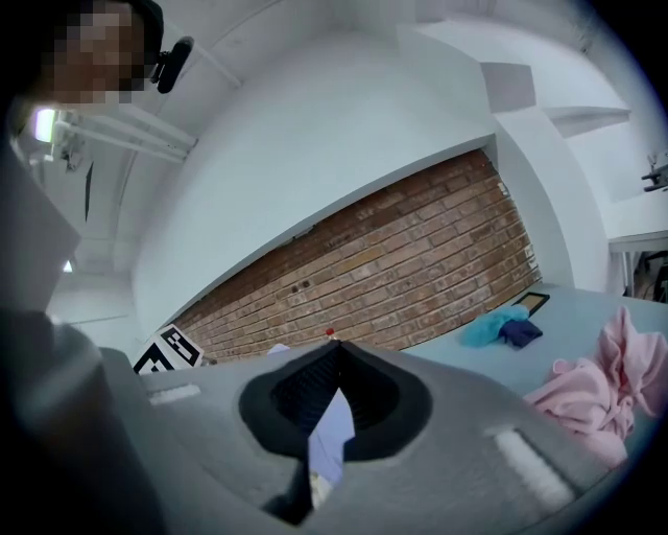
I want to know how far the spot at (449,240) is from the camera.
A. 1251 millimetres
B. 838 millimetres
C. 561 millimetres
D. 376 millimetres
C.
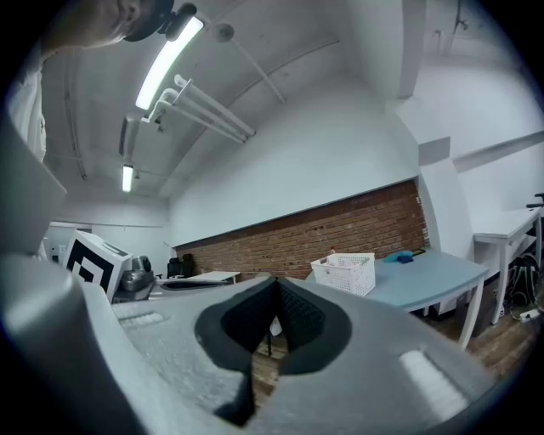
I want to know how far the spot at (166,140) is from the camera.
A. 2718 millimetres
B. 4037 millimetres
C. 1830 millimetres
C.
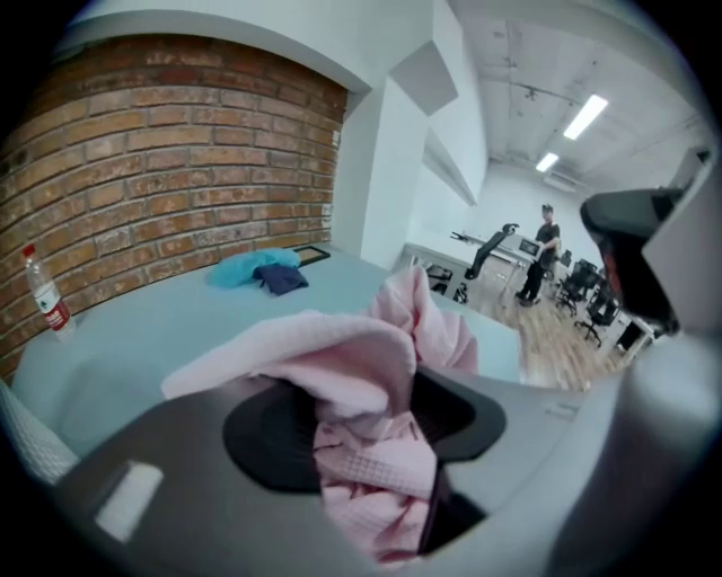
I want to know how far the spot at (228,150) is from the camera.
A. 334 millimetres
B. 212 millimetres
A.
